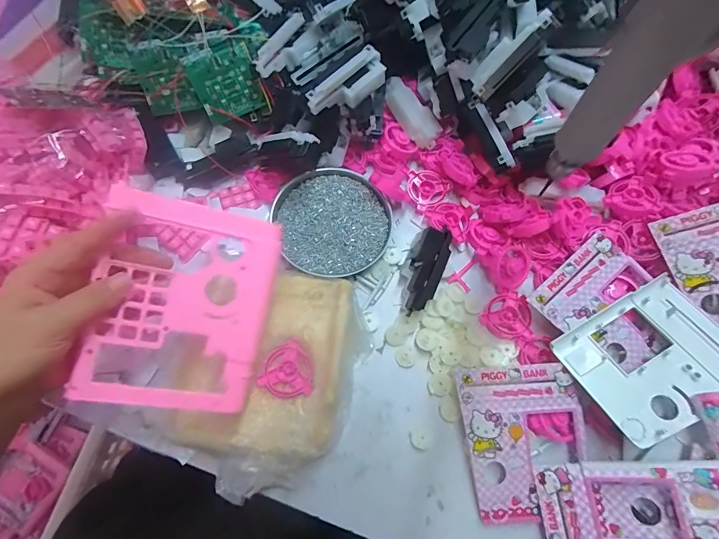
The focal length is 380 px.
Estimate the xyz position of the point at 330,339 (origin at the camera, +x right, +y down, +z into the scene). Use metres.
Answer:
(-0.029, 0.071, 0.383)

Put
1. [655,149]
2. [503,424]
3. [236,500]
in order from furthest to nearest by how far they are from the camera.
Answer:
[655,149]
[503,424]
[236,500]

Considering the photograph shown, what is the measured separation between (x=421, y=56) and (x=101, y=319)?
48.5 cm

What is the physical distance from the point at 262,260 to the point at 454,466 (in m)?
0.271

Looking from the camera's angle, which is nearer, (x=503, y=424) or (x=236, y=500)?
(x=236, y=500)

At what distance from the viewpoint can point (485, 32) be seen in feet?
1.352

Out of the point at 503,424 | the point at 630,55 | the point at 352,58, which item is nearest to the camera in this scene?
the point at 630,55

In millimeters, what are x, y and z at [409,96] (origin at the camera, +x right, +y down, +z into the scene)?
(63, -217, 475)

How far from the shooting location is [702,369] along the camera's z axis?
34.5cm

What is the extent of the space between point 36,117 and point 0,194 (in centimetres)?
9.7

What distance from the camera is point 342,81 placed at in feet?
1.325

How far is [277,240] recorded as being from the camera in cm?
32.1

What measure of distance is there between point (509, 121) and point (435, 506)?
40.2 centimetres

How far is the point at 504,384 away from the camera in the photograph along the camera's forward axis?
37.3cm

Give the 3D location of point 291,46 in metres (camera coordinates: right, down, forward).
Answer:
(-0.078, -0.255, 0.432)

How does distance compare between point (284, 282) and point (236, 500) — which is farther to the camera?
point (284, 282)

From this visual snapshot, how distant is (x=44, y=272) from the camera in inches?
9.79

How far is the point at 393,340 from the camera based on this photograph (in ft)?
1.346

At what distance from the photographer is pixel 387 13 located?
0.437m

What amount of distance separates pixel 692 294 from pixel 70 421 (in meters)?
1.251

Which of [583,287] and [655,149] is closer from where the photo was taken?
[583,287]

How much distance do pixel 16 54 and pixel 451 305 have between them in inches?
24.81

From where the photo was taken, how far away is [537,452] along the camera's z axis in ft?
1.231
